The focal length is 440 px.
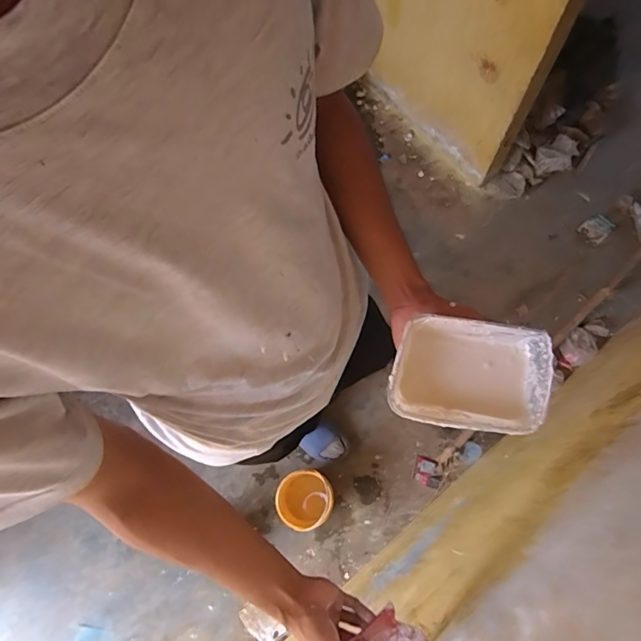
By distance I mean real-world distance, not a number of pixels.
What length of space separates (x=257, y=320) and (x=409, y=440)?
1.15m

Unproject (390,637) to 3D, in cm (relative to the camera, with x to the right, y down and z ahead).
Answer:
(9.1, 40.8, 54.5)

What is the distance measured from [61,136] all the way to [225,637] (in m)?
1.42

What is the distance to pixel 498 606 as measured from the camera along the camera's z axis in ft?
1.73

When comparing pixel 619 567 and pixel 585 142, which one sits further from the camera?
pixel 585 142

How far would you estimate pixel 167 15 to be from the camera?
0.18 meters

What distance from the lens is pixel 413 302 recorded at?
20.31 inches

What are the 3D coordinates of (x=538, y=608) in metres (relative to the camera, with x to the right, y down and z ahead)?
(0.239, 0.315, 0.458)

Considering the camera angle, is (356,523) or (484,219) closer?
(356,523)

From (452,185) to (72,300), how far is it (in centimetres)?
164.0

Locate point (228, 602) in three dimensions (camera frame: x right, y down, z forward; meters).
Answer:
(-0.260, 0.809, 1.243)

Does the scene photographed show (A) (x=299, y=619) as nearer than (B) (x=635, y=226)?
Yes

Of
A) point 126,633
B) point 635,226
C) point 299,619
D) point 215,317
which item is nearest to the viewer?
point 215,317

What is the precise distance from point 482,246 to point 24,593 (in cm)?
180.8

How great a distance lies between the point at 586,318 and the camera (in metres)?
1.48

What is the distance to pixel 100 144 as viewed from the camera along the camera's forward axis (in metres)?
0.19

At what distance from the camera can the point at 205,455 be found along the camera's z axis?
0.55m

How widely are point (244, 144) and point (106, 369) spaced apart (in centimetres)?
15.3

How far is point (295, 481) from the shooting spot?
134.0 centimetres

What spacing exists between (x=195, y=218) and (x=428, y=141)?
5.444 feet

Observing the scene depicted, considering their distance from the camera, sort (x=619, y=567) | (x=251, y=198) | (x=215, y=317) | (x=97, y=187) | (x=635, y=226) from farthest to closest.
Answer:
(x=635, y=226)
(x=619, y=567)
(x=215, y=317)
(x=251, y=198)
(x=97, y=187)

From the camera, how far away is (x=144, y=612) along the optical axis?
1264 mm

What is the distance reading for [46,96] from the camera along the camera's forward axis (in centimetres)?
16.5
